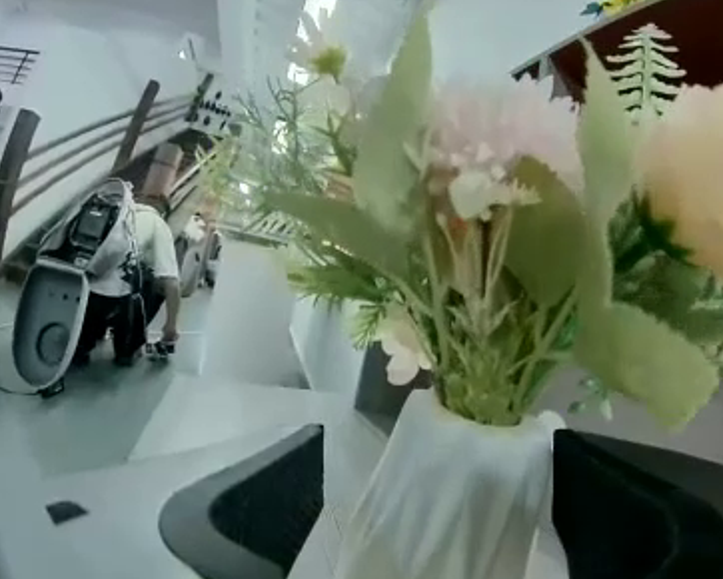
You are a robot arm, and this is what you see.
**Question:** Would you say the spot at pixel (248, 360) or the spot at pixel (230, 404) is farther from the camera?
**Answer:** the spot at pixel (248, 360)

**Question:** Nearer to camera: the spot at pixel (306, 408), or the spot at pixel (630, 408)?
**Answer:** the spot at pixel (630, 408)

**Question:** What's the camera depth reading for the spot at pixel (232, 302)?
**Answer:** around 0.98 meters

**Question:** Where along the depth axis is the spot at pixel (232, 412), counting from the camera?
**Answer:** around 0.45 meters

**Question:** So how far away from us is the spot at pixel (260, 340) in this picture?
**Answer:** around 1.03 meters

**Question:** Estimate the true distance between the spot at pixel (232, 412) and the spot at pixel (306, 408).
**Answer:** around 0.13 meters

